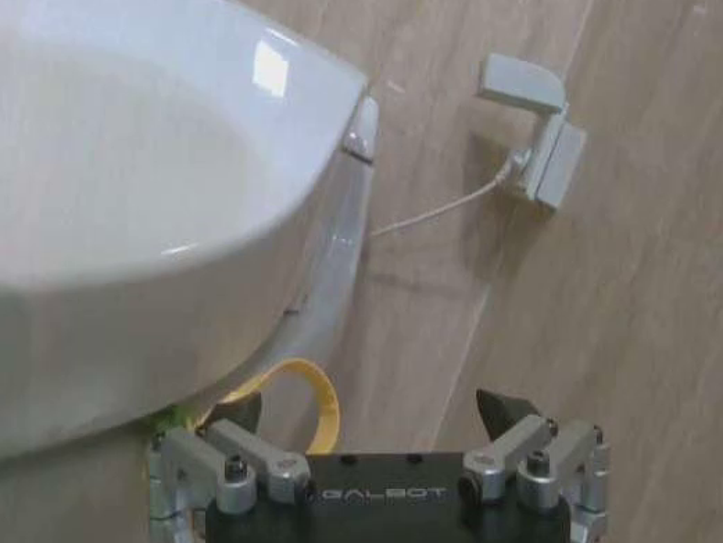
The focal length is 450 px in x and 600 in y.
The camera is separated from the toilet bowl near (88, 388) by 15.2 centimeters.
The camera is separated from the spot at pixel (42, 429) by 14.3 centimeters.
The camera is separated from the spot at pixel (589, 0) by 74.2 centimeters.
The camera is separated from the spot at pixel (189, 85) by 29.4 centimeters.
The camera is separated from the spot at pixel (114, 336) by 15.5 centimeters.
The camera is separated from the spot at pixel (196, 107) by 27.8 centimeters.
